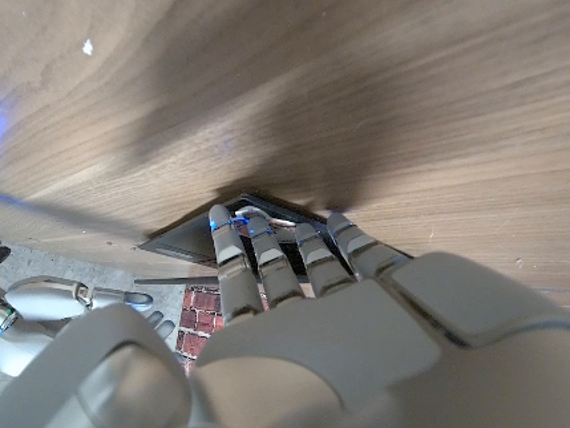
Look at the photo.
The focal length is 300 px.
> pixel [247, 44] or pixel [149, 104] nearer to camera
pixel [247, 44]
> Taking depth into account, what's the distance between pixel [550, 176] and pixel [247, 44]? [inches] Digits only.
4.4
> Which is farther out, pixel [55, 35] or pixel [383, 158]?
pixel [383, 158]
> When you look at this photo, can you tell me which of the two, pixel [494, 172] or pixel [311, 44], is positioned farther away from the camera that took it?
pixel [494, 172]
